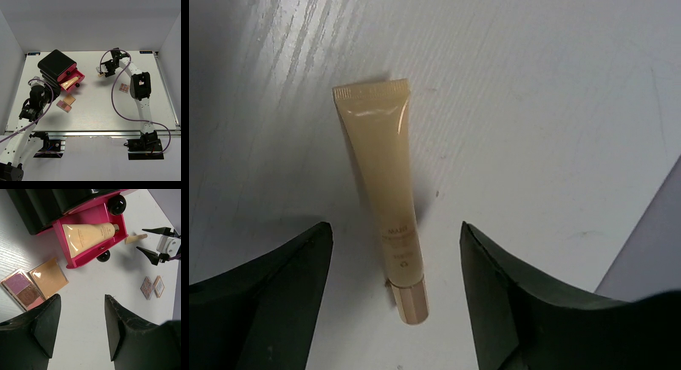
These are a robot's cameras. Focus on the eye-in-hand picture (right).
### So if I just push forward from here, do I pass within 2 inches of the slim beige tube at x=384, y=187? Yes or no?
Yes

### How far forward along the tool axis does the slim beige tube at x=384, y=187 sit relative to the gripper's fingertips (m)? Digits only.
0.009

